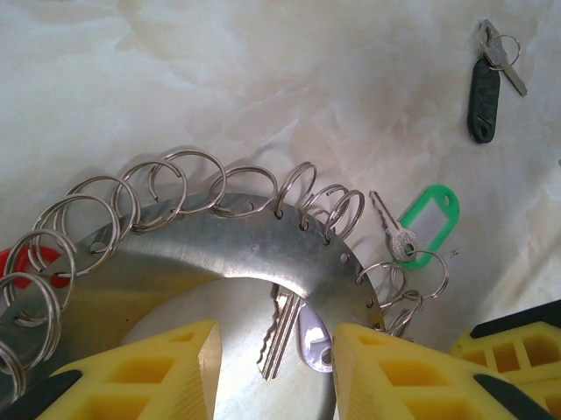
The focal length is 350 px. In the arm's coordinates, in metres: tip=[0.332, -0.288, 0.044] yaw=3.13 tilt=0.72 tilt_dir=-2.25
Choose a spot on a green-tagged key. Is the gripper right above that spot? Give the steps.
Green-tagged key: at (427, 214)
Spot straight below the gripper: (238, 318)
Error right in the picture ≈ 0.095 m
Error up in the picture ≈ 0.039 m
Picture right, in the arm's axes = (cos(yaw), sin(yaw)) = (cos(3.13), sin(3.13)) = (-1.000, 0.012)
Picture up, in the arm's axes = (-sin(yaw), cos(yaw)) = (-0.012, -1.000)
Move = error right * picture right + error up * picture up = 0.095 * (-1.000, 0.012) + 0.039 * (-0.012, -1.000) = (-0.095, -0.038) m
Goal = tip + move = (0.332, -0.288) + (-0.095, -0.038) = (0.237, -0.326) m
Distance to move = sqrt((-0.095)^2 + (-0.038)^2) = 0.102 m
Lined up (within 0.02 m)? 0.102 >= 0.02, so no
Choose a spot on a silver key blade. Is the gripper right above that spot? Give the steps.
Silver key blade: at (280, 337)
Spot straight below the gripper: (238, 318)
Error right in the picture ≈ 0.017 m
Error up in the picture ≈ -0.009 m
Picture right, in the arm's axes = (cos(yaw), sin(yaw)) = (cos(3.13), sin(3.13)) = (-1.000, 0.012)
Picture up, in the arm's axes = (-sin(yaw), cos(yaw)) = (-0.012, -1.000)
Move = error right * picture right + error up * picture up = 0.017 * (-1.000, 0.012) + (-0.009) * (-0.012, -1.000) = (-0.017, 0.009) m
Goal = tip + move = (0.332, -0.288) + (-0.017, 0.009) = (0.315, -0.279) m
Distance to move = sqrt((-0.017)^2 + 0.009^2) = 0.019 m
Lined up (within 0.02 m)? 0.019 < 0.02, so yes
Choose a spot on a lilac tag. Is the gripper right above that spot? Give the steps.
Lilac tag: at (314, 339)
Spot straight below the gripper: (238, 318)
Error right in the picture ≈ 0.031 m
Error up in the picture ≈ -0.012 m
Picture right, in the arm's axes = (cos(yaw), sin(yaw)) = (cos(3.13), sin(3.13)) = (-1.000, 0.012)
Picture up, in the arm's axes = (-sin(yaw), cos(yaw)) = (-0.012, -1.000)
Move = error right * picture right + error up * picture up = 0.031 * (-1.000, 0.012) + (-0.012) * (-0.012, -1.000) = (-0.031, 0.012) m
Goal = tip + move = (0.332, -0.288) + (-0.031, 0.012) = (0.301, -0.276) m
Distance to move = sqrt((-0.031)^2 + 0.012^2) = 0.033 m
Lined up (within 0.02 m)? 0.033 >= 0.02, so no
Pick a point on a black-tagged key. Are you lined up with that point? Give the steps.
Black-tagged key: at (484, 87)
Spot straight below the gripper: (238, 318)
Error right in the picture ≈ 0.138 m
Error up in the picture ≈ 0.110 m
Picture right, in the arm's axes = (cos(yaw), sin(yaw)) = (cos(3.13), sin(3.13)) = (-1.000, 0.012)
Picture up, in the arm's axes = (-sin(yaw), cos(yaw)) = (-0.012, -1.000)
Move = error right * picture right + error up * picture up = 0.138 * (-1.000, 0.012) + 0.110 * (-0.012, -1.000) = (-0.139, -0.108) m
Goal = tip + move = (0.332, -0.288) + (-0.139, -0.108) = (0.193, -0.396) m
Distance to move = sqrt((-0.139)^2 + (-0.108)^2) = 0.176 m
Lined up (within 0.02 m)? 0.176 >= 0.02, so no
